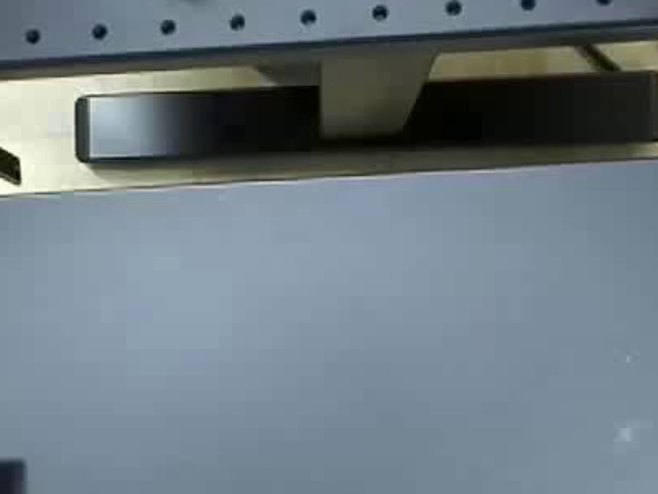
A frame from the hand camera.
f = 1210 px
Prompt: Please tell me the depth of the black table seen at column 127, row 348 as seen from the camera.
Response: About 55.9 cm.

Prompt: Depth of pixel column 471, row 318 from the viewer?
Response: About 56.0 cm.

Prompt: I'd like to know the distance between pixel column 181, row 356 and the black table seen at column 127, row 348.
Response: About 2.6 cm.

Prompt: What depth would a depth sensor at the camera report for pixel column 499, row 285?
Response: About 56.1 cm.

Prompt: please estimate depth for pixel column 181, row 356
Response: About 55.9 cm.

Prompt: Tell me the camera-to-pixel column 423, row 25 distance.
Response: About 53.6 cm.

